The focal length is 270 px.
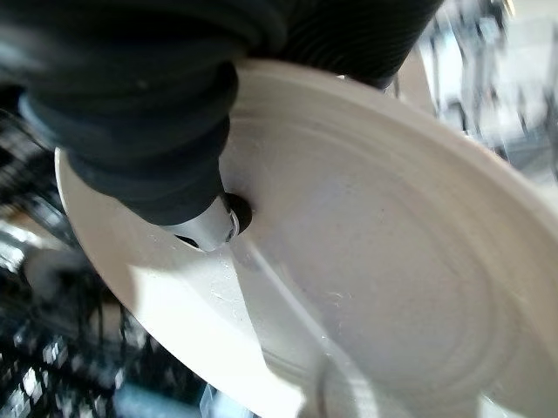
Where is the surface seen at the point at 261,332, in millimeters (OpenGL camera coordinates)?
(-3, -72, -181)

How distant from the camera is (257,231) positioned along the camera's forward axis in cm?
13.6

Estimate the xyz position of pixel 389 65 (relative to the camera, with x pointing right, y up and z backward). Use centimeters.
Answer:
(3.9, 4.9, -8.7)

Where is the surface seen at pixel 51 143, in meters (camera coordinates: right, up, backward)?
(-0.045, 0.017, -0.057)

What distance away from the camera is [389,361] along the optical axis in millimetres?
141

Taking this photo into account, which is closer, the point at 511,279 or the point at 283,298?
the point at 511,279

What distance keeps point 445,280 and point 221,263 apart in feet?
0.370

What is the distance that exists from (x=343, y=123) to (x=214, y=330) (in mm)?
168

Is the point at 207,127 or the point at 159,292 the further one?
the point at 159,292

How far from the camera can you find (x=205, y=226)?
0.098m

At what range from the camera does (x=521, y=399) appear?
0.307ft

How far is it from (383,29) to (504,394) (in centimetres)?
13.1

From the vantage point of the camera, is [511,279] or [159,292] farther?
[159,292]

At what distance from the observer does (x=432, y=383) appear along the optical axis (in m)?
0.132

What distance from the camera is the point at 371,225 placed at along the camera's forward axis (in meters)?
0.097

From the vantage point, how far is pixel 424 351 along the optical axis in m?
0.124

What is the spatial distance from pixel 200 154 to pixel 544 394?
0.422 ft

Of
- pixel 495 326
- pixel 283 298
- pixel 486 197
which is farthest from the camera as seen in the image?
pixel 283 298

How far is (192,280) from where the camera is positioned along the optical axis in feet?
0.595

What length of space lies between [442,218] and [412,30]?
0.053 metres

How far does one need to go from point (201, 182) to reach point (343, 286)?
0.286 ft

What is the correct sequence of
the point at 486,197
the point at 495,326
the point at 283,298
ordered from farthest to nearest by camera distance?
the point at 283,298
the point at 495,326
the point at 486,197

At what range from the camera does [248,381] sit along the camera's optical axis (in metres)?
0.185
